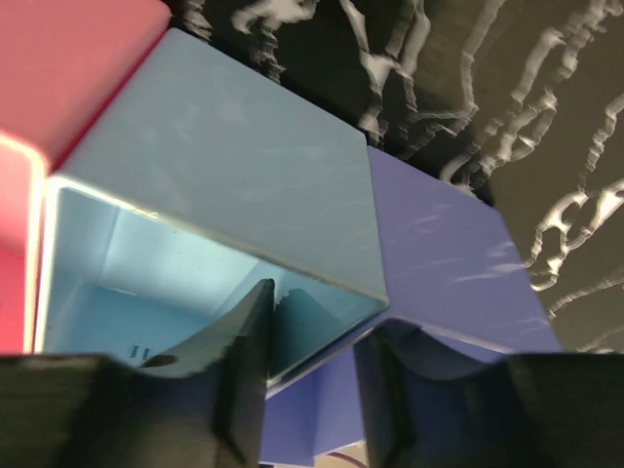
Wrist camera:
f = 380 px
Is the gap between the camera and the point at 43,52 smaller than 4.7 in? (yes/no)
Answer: Yes
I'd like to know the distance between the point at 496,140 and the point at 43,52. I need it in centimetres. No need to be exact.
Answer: 14 cm
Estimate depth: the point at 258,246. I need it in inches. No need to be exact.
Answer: 3 in
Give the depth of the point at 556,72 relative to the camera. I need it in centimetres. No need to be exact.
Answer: 12 cm
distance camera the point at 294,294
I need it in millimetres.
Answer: 131 mm
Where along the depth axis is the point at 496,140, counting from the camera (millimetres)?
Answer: 140 mm
